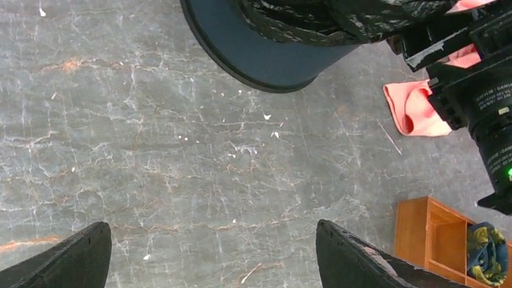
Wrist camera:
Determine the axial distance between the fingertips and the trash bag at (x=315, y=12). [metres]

0.221 m

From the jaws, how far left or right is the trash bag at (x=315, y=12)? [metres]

0.085 m right

